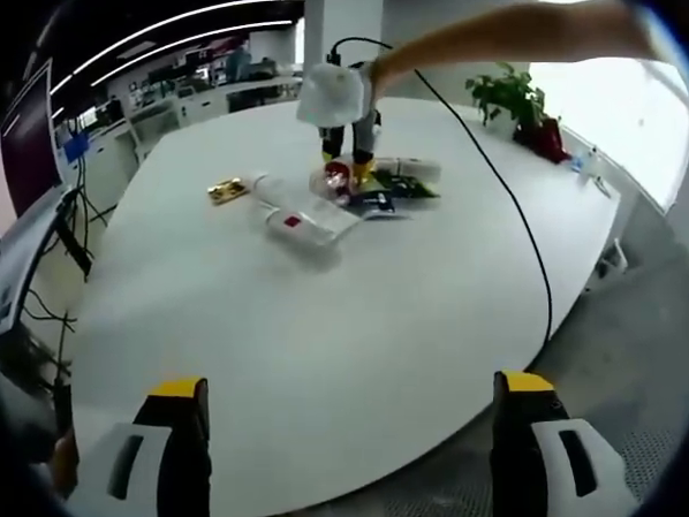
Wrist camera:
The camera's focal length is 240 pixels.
How much farther point (x=538, y=164) is than point (x=330, y=139) from the camera: 27.3 centimeters.
A straight line from point (x=172, y=279) to point (x=422, y=225) would be 32.6 centimeters long.
The image puts point (x=532, y=128) at a depth of 68.2 centimeters.
